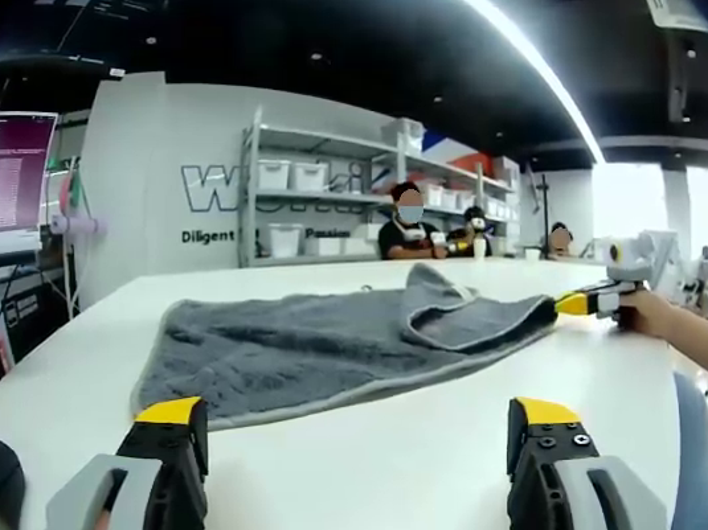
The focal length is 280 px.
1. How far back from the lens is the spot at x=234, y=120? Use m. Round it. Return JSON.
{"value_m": 2.5}
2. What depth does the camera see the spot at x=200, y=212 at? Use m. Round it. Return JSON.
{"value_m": 2.4}
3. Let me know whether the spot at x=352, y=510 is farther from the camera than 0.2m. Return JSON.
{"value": false}
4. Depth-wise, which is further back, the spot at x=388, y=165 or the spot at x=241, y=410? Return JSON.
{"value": "spot at x=388, y=165"}
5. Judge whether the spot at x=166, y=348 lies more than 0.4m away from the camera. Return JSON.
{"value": false}
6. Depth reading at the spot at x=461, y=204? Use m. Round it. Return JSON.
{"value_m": 3.5}
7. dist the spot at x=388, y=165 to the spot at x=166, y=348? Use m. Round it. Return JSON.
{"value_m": 3.6}
